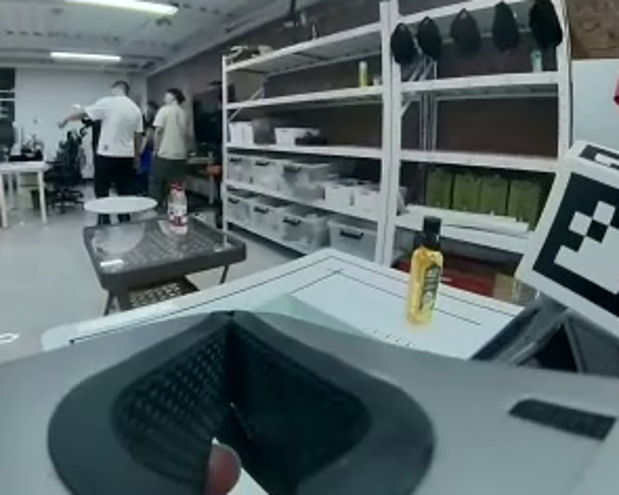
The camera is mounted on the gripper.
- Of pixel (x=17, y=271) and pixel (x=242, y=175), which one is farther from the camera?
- pixel (x=242, y=175)
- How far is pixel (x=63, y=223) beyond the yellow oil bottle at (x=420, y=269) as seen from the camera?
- 8.6 ft
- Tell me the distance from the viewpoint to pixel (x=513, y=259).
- 6.9 ft
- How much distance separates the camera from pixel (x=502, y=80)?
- 4.8 ft
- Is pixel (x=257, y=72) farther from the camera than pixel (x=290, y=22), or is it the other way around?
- pixel (x=257, y=72)
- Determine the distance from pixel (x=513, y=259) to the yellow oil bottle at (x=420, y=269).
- 6.2 ft
